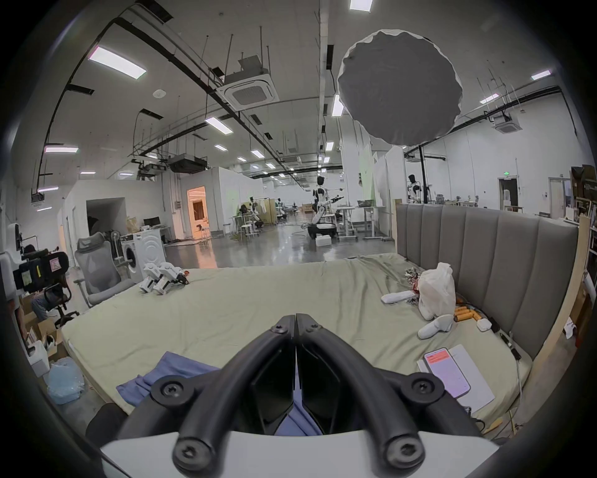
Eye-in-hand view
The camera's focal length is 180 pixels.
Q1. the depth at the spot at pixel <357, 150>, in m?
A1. 5.472 meters.

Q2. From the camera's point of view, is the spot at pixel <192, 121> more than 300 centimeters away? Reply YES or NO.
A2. YES.

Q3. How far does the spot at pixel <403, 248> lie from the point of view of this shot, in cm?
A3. 102.6 centimeters.

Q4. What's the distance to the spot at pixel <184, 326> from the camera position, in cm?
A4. 55.0 centimeters.

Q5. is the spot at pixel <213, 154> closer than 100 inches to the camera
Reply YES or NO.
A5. NO.

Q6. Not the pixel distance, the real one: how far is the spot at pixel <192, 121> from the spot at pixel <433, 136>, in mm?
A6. 7670 millimeters.

